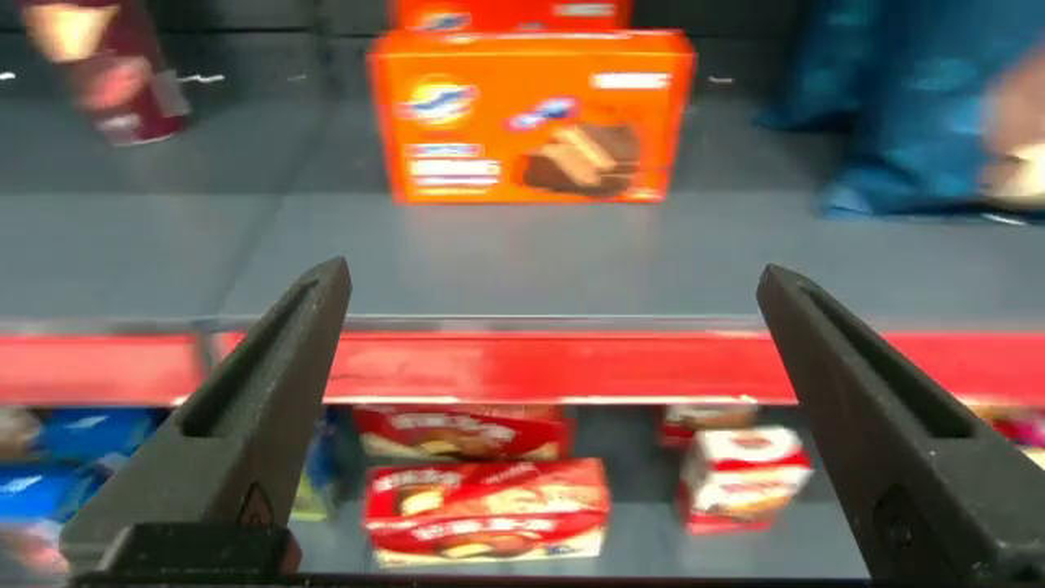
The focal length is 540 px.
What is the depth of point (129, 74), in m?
0.383
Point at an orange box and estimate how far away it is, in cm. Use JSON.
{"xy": [526, 115], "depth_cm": 32.1}
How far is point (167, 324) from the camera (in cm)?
28.2
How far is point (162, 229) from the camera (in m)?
0.342
